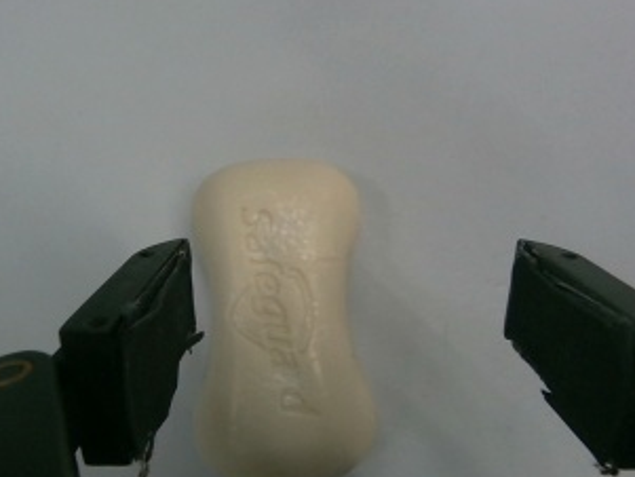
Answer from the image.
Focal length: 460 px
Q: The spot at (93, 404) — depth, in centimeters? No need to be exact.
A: 7 cm
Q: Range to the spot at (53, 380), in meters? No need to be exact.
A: 0.06 m
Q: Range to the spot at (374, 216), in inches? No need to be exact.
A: 6 in
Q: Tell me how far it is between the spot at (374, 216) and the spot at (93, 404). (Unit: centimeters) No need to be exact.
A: 11 cm
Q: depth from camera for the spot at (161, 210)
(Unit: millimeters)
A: 160 mm
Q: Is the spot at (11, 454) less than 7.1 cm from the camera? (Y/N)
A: Y
